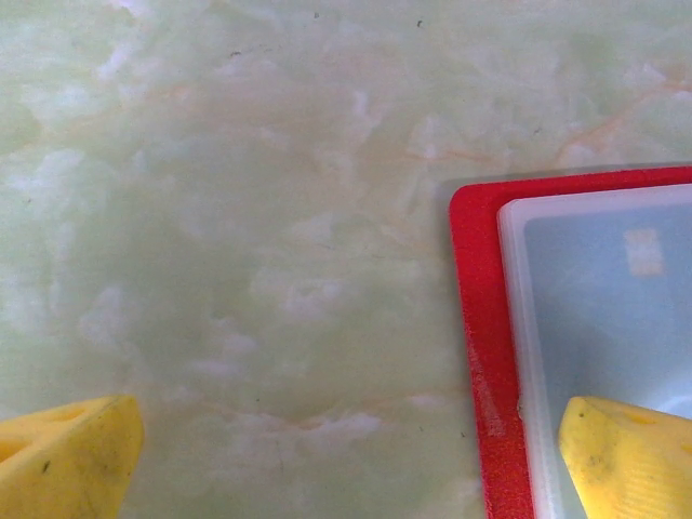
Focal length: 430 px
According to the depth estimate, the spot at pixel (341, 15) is 11.6 cm from the camera.
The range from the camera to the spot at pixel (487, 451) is 10.1 cm.
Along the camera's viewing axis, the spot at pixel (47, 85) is 11.1 cm out.
